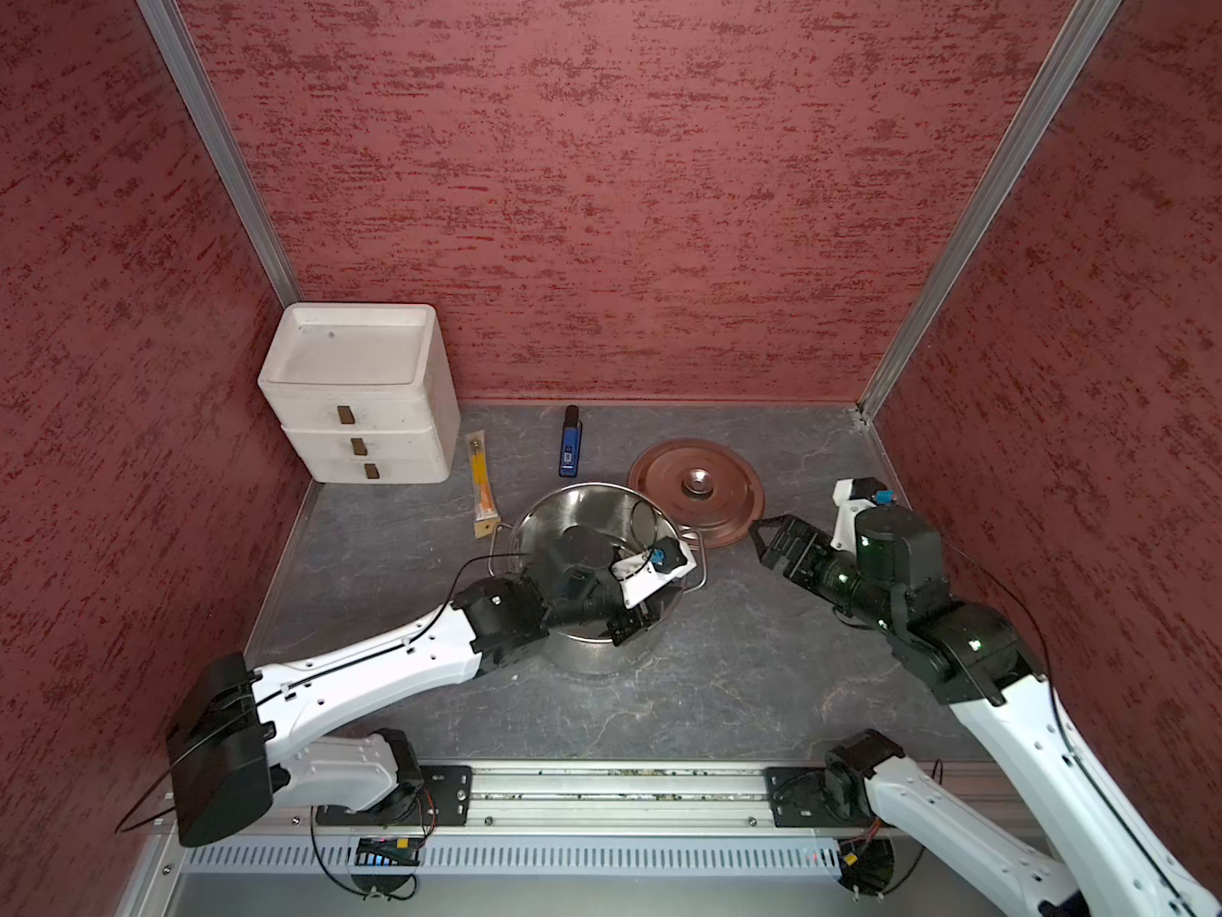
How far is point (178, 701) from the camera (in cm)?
77.3
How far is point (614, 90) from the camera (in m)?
0.787
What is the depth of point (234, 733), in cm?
39.8
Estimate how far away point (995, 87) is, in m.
0.794
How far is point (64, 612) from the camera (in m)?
0.602
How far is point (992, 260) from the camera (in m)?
0.909
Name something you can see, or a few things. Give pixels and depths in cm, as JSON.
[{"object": "stainless steel pot lid", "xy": [711, 487], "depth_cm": 106.8}, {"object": "white vented cable duct", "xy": [308, 853], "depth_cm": 71.0}, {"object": "white three-drawer box", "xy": [360, 392], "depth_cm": 91.4}, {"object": "blue black stapler", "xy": [573, 426], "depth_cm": 113.3}, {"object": "aluminium base rail", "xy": [509, 799], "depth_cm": 76.5}]
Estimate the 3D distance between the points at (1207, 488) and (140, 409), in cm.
124.7
